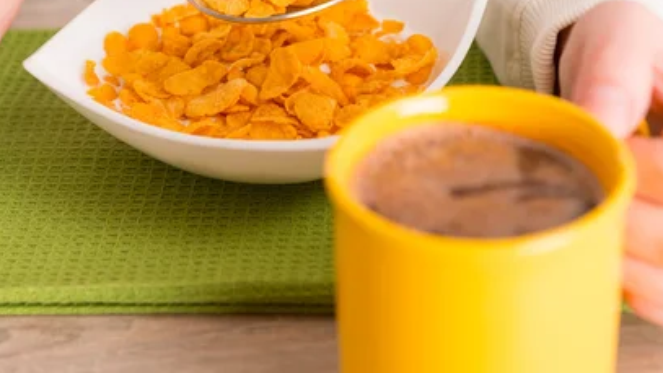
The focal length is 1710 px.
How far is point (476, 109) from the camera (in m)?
0.47
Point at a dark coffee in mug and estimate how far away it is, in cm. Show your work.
Position in the image: (473, 183)
Edge pixels: (355, 173), (600, 193)
Size in the image = √((600 − 355)² + (193 − 173)²) = 246 px
True size ≈ 6.5 cm
Depth = focal length × true size / size in the image = 1710 × 6.5 / 246 = 45.2 cm
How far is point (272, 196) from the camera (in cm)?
60.5
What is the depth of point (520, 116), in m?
0.47
